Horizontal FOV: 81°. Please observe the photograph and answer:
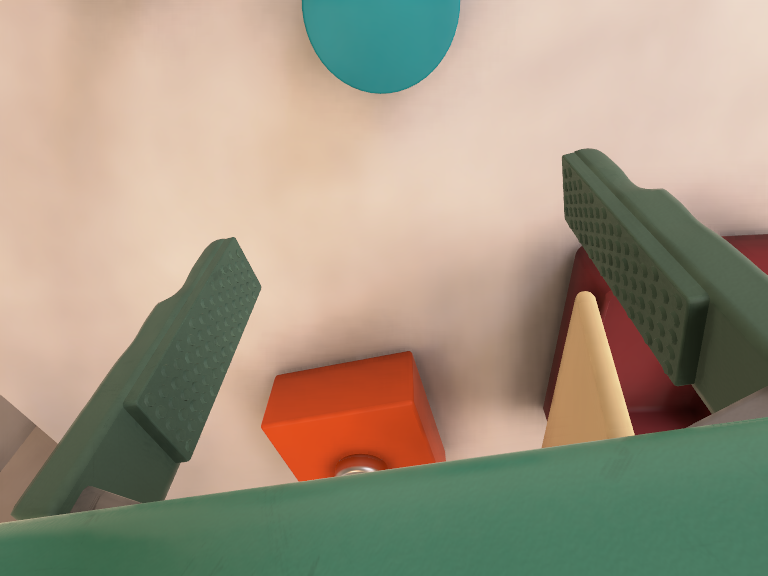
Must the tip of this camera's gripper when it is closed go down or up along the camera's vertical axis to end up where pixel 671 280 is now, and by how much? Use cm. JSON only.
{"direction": "down", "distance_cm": 1.8}

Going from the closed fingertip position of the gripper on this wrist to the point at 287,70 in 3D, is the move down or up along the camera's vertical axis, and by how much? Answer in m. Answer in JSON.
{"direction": "up", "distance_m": 0.088}

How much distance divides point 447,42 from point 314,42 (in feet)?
0.160

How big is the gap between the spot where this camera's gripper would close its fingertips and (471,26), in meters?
0.125

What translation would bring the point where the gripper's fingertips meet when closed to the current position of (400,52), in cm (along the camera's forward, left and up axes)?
(2.0, -0.2, 6.8)

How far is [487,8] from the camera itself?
203 mm

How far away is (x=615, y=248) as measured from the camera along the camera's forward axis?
0.100 m

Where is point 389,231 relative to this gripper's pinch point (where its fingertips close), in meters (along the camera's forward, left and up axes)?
(0.127, 0.001, 0.015)

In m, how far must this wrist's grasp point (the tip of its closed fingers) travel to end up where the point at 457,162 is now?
0.118

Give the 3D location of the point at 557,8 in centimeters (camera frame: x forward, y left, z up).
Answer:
(20.2, -7.9, 12.7)

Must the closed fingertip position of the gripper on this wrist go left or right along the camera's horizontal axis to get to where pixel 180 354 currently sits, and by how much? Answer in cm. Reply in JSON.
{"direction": "left", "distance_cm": 5.3}

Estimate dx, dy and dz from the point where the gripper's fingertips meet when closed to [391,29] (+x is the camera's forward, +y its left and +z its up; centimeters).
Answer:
(1.6, 0.1, 7.4)

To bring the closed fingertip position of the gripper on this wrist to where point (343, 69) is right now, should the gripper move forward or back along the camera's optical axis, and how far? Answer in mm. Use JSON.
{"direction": "forward", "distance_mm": 24}

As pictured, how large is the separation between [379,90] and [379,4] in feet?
0.093

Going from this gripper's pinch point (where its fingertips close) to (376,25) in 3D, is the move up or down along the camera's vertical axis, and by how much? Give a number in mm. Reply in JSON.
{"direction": "up", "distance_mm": 75}

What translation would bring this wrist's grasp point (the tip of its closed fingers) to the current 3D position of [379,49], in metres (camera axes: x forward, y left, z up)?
(0.020, 0.006, 0.069)

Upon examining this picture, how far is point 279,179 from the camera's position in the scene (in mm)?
254

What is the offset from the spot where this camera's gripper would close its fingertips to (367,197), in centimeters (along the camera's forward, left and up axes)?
(11.4, 1.4, 3.3)

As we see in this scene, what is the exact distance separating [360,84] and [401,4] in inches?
1.19

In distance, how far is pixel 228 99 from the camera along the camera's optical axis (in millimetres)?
229
